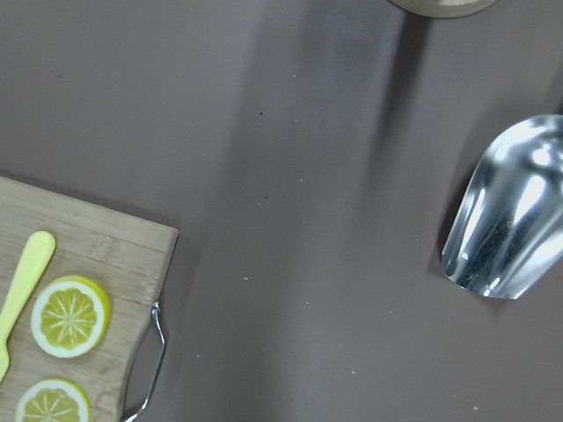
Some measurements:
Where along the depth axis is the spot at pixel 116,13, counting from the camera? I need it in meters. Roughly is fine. About 0.36 m.
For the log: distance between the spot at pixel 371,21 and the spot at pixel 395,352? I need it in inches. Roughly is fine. About 11 in.
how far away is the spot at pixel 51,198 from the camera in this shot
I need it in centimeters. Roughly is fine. About 34 cm.
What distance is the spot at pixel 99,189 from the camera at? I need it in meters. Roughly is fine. About 0.35 m.
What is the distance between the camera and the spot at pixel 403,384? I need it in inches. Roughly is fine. About 13 in.
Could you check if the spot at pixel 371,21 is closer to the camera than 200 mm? Nope.
